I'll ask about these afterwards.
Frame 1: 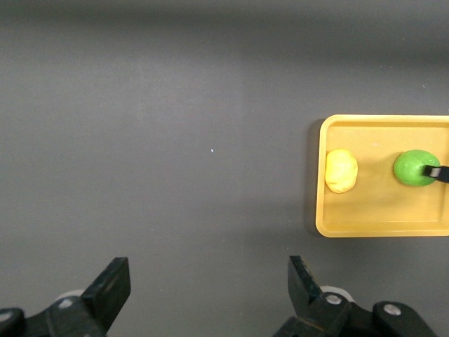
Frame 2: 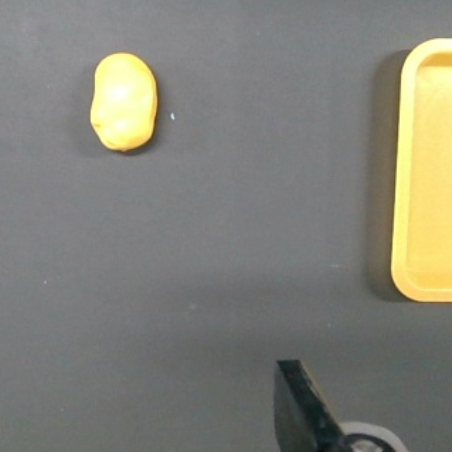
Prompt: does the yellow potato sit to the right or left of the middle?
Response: Left

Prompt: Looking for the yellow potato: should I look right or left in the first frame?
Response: Right

